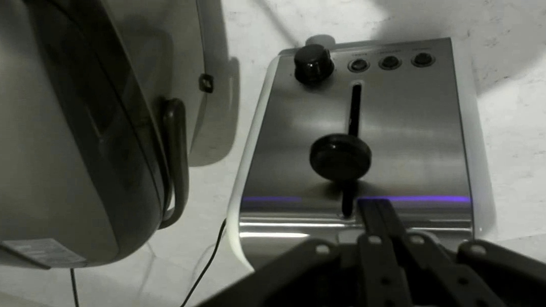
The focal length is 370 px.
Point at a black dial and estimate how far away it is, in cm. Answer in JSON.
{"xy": [313, 63], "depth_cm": 25.8}
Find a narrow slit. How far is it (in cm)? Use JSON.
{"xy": [354, 109], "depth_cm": 25.1}
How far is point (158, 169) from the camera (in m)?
0.24
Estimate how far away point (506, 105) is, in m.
0.34
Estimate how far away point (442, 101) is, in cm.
23.2
